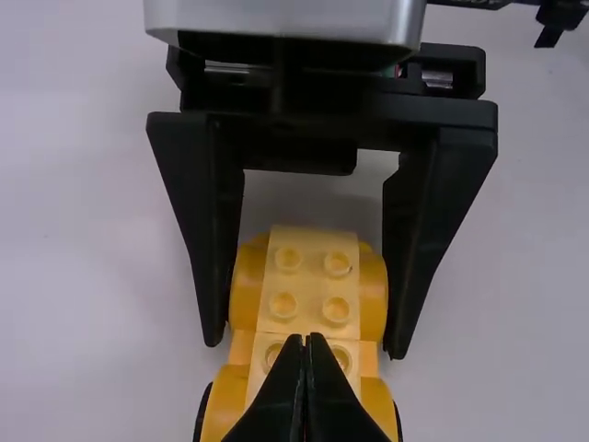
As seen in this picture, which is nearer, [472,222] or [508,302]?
[508,302]

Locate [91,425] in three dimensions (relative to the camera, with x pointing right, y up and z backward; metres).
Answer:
(-0.073, -0.070, -0.123)

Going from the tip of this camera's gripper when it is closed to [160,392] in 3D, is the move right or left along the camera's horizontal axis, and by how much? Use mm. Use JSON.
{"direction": "left", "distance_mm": 52}

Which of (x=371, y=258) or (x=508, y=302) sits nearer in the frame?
(x=371, y=258)

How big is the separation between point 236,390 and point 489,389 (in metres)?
0.101

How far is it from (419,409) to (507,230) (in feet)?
0.337

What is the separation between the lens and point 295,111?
10.3 centimetres

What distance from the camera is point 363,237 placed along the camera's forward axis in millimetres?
175

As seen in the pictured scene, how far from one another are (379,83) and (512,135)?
0.162m

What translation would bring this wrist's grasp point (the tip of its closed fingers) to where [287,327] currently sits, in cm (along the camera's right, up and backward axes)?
(-0.5, 0.3, -1.4)

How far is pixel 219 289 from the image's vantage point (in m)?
0.120

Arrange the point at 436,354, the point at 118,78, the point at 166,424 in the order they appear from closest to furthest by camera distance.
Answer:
the point at 166,424 < the point at 436,354 < the point at 118,78

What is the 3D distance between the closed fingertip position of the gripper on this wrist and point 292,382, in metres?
0.028

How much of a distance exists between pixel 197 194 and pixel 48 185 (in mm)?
118

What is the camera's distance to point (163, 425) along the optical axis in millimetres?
125

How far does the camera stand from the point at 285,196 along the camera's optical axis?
185 millimetres

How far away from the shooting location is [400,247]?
0.130 m

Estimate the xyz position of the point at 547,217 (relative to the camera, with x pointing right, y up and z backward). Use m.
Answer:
(0.131, 0.004, -0.190)

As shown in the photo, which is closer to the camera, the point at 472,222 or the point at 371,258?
the point at 371,258

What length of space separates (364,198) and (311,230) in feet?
0.214

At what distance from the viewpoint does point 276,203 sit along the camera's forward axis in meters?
0.182

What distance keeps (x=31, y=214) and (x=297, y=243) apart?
134mm

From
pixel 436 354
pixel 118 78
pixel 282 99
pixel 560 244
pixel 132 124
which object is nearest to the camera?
pixel 282 99

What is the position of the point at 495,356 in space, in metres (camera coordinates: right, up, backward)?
(0.080, -0.055, -0.147)

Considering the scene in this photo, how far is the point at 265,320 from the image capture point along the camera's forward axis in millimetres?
109

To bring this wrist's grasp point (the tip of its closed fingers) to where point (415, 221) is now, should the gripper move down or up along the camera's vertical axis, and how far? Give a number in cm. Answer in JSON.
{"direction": "up", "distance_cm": 3.5}

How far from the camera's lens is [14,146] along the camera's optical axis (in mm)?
190
